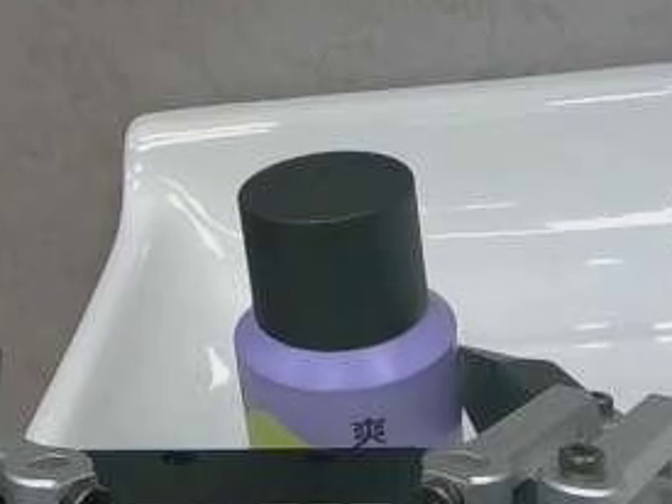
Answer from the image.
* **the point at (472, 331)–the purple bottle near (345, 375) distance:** 7 in
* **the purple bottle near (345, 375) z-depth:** 7 in
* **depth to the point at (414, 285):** 7 in
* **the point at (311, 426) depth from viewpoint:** 7 in
